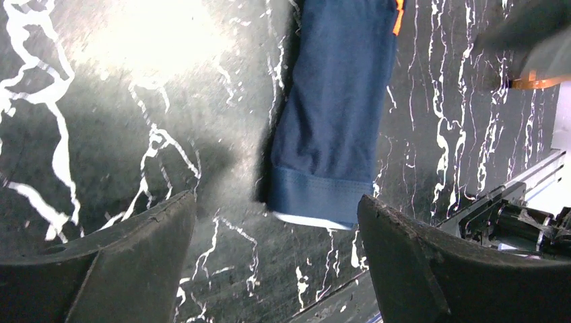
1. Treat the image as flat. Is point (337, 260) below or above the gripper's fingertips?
Below
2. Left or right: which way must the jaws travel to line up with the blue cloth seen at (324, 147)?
Right
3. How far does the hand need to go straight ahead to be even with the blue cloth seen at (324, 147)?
59 millimetres
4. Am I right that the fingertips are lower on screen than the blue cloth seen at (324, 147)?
Yes
